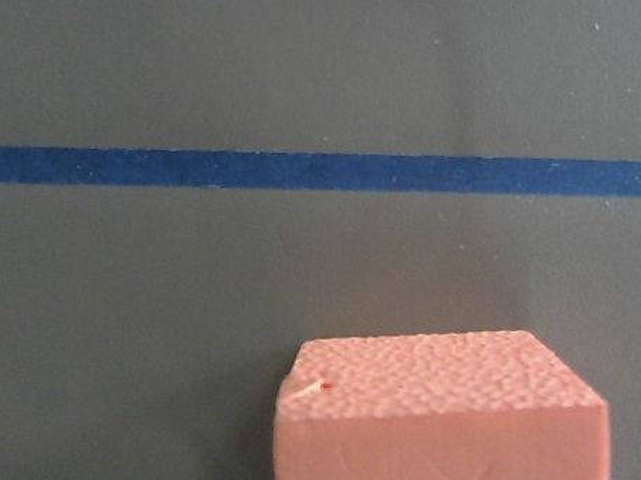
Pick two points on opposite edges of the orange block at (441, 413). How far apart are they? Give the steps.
Real size: about 5.7 cm
Edge pixels: (277, 413), (607, 413)
Apparent size = 607 - 277 = 330 px
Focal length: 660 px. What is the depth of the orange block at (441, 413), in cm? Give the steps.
Depth = focal length * real size / apparent size = 660 * 5.7 / 330 = 11.4 cm
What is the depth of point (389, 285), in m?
0.171
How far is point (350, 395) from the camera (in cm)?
12.4
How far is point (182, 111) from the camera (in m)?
0.173
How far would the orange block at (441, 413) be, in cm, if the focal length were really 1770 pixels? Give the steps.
Depth = focal length * real size / apparent size = 1770 * 5.7 / 330 = 30.6 cm
